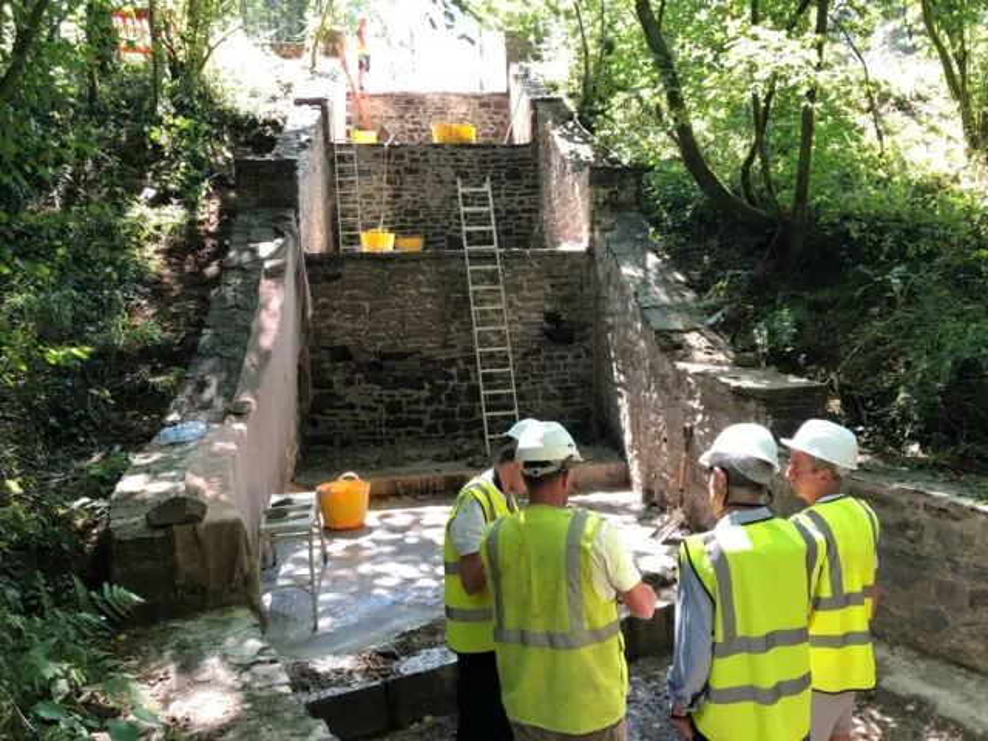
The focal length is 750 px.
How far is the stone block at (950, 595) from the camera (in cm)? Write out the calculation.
Edge pixels: (932, 591), (969, 591)
True size ≈ 19.8 cm
Apparent size = 969 − 932 = 37 px
Distance = focal length × true size ÷ apparent size = 750 × 19.8 ÷ 37 = 401.4 cm
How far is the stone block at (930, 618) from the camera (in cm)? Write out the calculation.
Edge pixels: (912, 620), (948, 620)
True size ≈ 19.8 cm
Apparent size = 948 − 912 = 36 px
Distance = focal length × true size ÷ apparent size = 750 × 19.8 ÷ 36 = 412.5 cm
